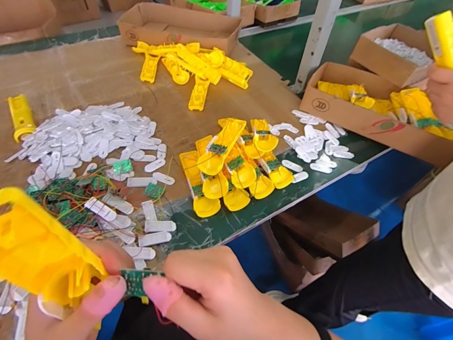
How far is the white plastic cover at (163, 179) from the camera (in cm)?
52.0
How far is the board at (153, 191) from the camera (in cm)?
48.8
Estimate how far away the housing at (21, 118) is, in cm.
59.8
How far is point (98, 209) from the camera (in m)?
0.424
